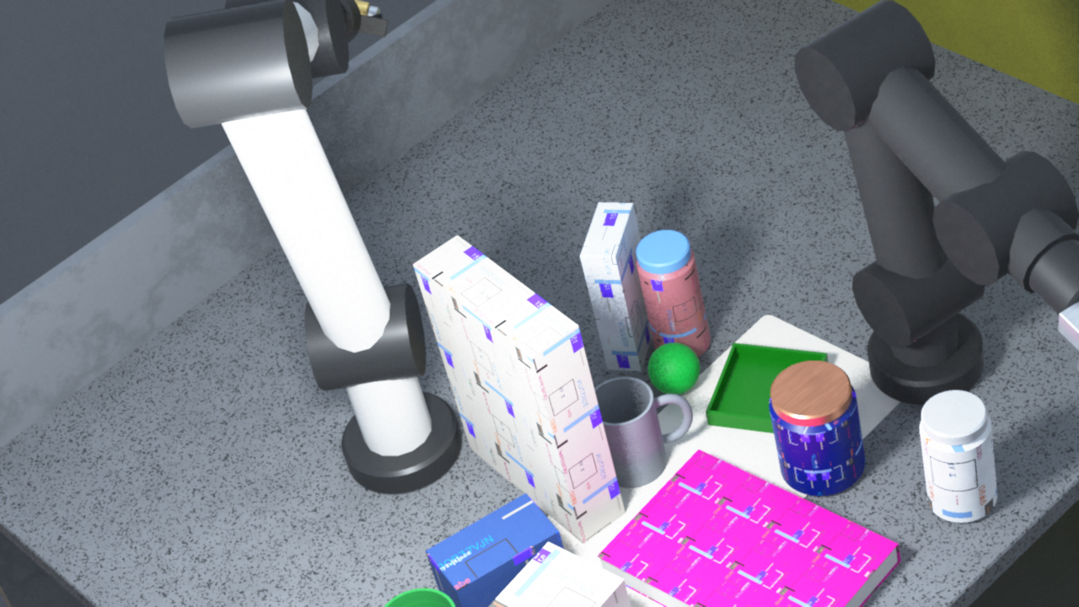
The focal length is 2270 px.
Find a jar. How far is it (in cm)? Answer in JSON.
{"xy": [672, 291], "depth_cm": 242.6}
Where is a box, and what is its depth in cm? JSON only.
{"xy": [522, 387], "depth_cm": 222.5}
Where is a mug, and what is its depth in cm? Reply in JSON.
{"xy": [637, 429], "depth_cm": 232.9}
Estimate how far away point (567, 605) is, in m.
2.192
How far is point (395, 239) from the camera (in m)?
2.755
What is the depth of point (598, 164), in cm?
278.5
